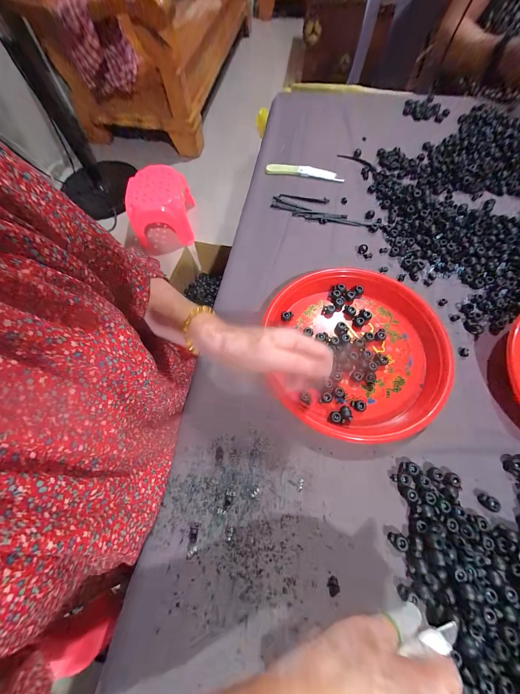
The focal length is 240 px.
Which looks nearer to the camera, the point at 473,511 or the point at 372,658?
the point at 372,658

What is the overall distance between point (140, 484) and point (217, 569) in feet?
0.41

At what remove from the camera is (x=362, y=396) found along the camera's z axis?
33.3cm

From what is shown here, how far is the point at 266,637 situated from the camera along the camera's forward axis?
24.3 centimetres

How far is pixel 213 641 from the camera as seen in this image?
0.24 m

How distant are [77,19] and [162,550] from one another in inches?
67.17

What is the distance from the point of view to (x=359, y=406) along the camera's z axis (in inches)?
12.50

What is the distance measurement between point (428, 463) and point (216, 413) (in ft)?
0.90

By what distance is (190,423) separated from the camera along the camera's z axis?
12.92 inches

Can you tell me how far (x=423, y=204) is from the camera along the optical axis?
1.509 ft

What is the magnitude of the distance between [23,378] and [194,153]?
1.73 metres

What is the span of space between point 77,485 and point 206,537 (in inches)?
6.28

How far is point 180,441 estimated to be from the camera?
31.8 cm

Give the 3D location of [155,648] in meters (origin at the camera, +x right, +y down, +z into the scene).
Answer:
(-0.105, 0.301, 0.244)

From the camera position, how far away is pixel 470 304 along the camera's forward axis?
15.23 inches

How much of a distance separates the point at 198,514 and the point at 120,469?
109mm

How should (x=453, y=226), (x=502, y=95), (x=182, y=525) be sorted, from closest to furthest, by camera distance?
1. (x=182, y=525)
2. (x=453, y=226)
3. (x=502, y=95)

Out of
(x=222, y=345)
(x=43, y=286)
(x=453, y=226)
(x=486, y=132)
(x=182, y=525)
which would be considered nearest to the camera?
(x=43, y=286)

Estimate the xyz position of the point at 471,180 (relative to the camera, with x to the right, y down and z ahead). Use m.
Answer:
(0.433, -0.341, 0.500)

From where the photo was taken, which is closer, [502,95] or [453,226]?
[453,226]

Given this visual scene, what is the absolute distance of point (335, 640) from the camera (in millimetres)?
182

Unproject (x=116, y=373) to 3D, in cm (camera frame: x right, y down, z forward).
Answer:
(-12.2, 2.3, 20.7)

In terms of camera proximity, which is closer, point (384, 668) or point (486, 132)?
point (384, 668)
